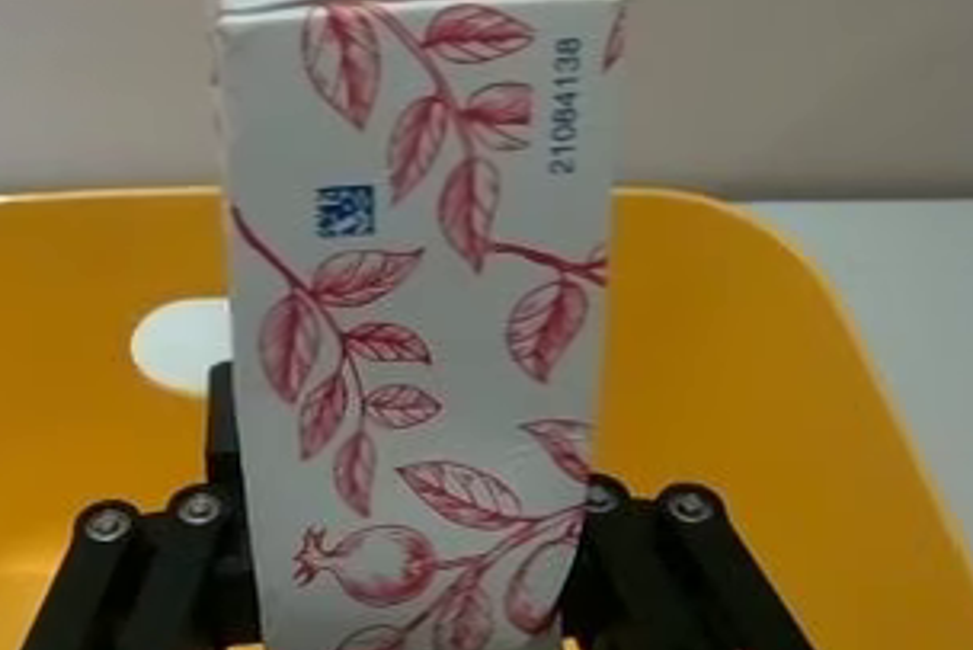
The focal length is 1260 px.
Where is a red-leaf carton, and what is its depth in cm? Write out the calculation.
Pixel: (408, 392)
Opposite edges: (232, 275), (608, 243)
Span in pixels = √((608 − 232)² + (275 − 243)²) = 377 px
Actual span ≈ 3.4 cm
Distance from the camera = focal length × actual span ÷ span in pixels = 1260 × 3.4 ÷ 377 = 11.4 cm
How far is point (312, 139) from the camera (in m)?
0.109
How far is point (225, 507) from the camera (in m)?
0.152
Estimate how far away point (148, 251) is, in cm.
26.2
